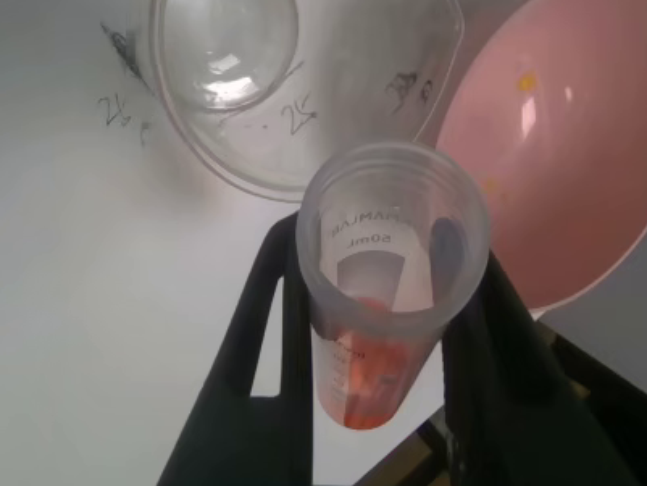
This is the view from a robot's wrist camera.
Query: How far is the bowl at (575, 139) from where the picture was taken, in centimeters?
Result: 28.6
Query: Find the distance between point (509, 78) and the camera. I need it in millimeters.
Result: 269
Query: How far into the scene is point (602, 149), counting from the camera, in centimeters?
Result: 28.0
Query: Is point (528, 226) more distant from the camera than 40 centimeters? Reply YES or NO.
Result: NO
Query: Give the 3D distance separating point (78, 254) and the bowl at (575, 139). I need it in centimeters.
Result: 25.8
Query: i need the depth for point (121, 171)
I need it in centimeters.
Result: 22.3
